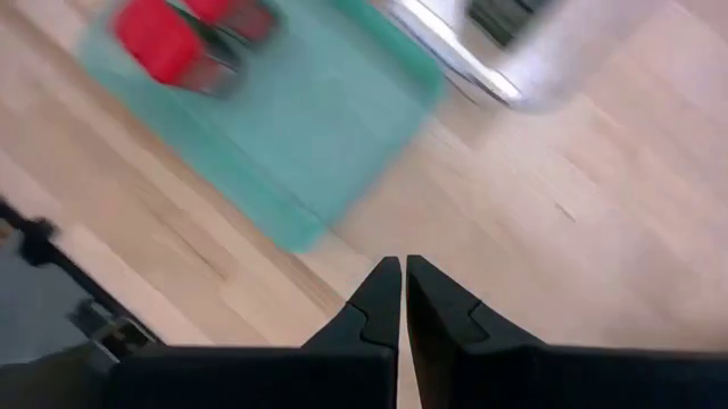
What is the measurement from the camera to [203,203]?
0.38 meters

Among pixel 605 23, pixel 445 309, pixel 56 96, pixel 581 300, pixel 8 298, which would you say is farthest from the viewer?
pixel 8 298

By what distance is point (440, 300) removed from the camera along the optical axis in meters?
0.07

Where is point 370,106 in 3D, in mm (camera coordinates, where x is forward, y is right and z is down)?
(337, 4, -92)

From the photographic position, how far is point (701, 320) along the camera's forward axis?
1.045ft

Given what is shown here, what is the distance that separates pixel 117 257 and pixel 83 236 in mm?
46

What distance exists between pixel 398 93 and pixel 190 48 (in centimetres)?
17.2

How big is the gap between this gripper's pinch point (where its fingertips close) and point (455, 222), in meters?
0.24

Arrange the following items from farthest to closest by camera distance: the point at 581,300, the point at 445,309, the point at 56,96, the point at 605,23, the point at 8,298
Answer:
the point at 8,298 > the point at 56,96 > the point at 581,300 > the point at 605,23 > the point at 445,309

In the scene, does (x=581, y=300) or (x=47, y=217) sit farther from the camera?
(x=47, y=217)

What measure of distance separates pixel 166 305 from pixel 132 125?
0.637ft

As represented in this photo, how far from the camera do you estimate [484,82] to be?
12.61 inches

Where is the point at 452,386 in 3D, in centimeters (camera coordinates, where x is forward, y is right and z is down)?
(6.3, 1.5, 3.1)

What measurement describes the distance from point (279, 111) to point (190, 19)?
4.00 inches

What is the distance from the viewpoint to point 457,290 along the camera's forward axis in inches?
3.18

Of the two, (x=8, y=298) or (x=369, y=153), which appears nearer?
(x=369, y=153)

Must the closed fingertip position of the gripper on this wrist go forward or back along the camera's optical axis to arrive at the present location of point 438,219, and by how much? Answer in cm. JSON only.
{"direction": "forward", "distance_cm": 23.3}

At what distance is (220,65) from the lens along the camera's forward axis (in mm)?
298

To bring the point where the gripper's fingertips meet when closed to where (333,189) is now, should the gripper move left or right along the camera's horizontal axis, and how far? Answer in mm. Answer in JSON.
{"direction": "left", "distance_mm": 41}

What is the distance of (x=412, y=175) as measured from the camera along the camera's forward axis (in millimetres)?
340

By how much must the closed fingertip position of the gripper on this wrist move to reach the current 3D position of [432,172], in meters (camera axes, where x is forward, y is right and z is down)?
(0.228, 0.050, -0.050)

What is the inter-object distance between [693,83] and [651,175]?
7.8cm

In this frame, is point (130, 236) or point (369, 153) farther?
point (130, 236)

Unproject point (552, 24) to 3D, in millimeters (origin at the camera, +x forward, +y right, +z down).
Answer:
(307, 156, -153)

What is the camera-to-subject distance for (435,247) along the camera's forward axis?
1.137 feet

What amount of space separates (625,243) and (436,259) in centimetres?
16.4

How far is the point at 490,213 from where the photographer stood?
1.097 ft
